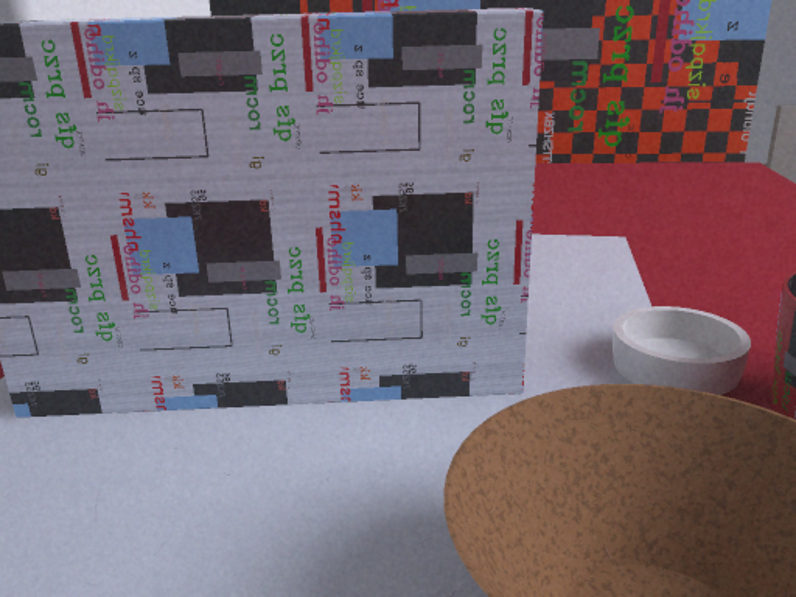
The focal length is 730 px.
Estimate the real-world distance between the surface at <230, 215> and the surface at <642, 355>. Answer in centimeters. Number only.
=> 20
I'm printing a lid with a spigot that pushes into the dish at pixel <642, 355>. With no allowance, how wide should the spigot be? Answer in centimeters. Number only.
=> 5
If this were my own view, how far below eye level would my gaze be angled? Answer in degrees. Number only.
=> 23
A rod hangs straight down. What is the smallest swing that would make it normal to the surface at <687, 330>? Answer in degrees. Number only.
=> 84
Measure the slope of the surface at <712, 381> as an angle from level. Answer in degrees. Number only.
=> 84
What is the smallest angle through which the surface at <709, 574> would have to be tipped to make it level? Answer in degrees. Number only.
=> 55
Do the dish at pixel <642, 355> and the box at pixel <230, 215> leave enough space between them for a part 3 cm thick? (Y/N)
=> Y.
